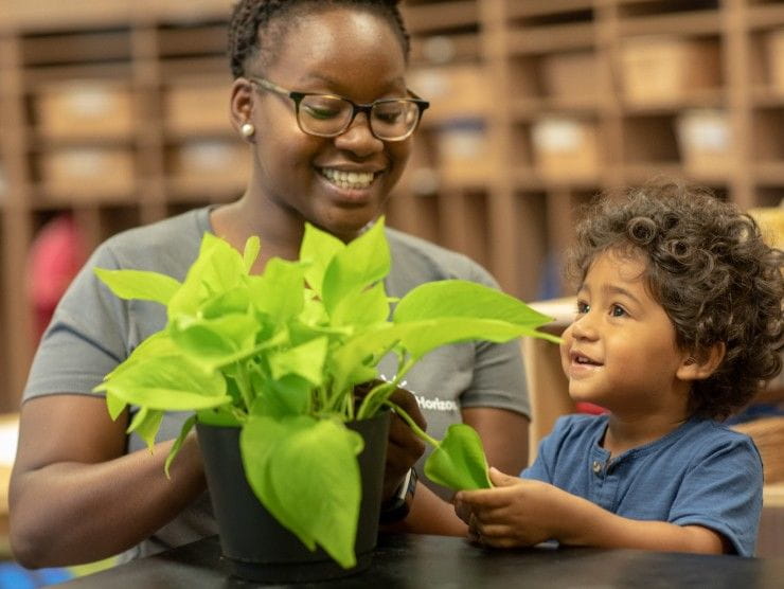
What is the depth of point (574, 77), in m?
6.00
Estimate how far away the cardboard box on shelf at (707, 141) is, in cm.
552.0
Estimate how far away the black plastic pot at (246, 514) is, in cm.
117.2
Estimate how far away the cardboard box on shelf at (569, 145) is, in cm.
600.0
